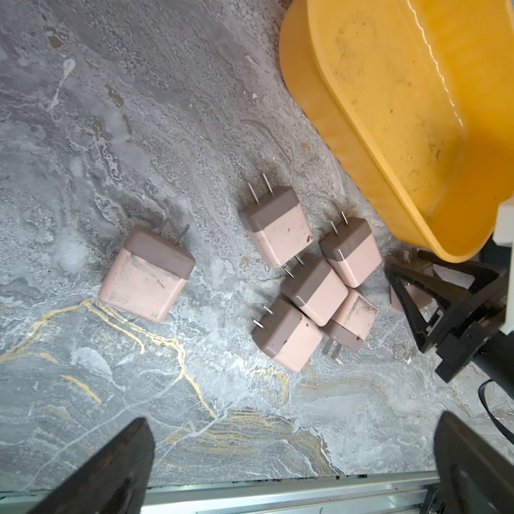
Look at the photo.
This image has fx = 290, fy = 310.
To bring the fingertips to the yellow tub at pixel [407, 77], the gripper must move 10.3 centimetres right, 11.0 centimetres up and 23.9 centimetres forward.
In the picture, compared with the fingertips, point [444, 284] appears higher.
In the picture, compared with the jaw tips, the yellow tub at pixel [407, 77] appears higher.
